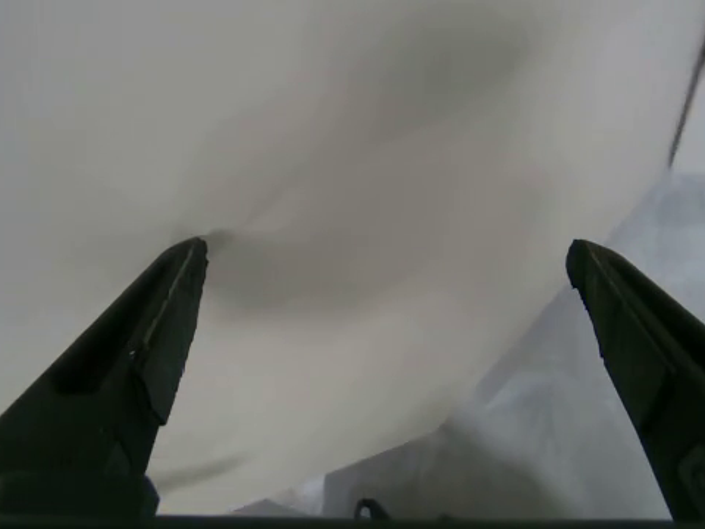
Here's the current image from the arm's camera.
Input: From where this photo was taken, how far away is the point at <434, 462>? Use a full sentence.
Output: The point at <434, 462> appears at a camera distance of 0.737 meters.
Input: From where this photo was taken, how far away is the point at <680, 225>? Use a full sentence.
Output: The point at <680, 225> appears at a camera distance of 0.627 meters.
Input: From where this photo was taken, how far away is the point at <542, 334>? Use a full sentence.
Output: The point at <542, 334> appears at a camera distance of 0.687 meters.
